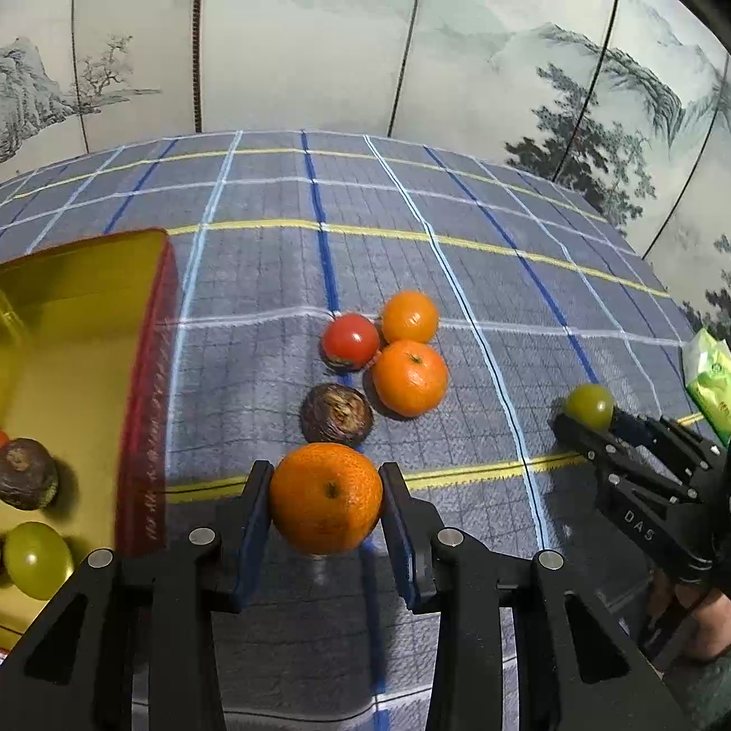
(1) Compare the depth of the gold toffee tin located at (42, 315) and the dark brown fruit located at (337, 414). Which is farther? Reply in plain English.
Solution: That would be the gold toffee tin.
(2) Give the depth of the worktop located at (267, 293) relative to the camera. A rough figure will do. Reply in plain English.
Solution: That's 23 cm.
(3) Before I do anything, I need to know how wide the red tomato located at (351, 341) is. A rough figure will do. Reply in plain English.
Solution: It measures about 3 cm.
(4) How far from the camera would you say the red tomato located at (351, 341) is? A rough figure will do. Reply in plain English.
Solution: Looks like 18 cm.
